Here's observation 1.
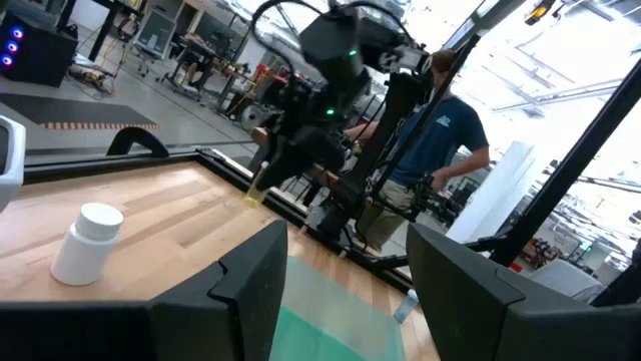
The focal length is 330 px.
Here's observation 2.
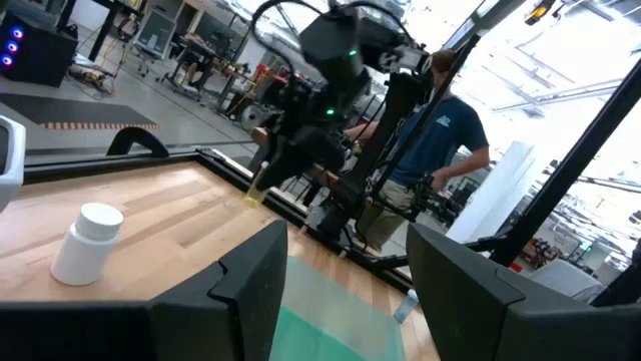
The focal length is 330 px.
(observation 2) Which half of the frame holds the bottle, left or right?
left
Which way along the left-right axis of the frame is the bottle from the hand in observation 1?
left
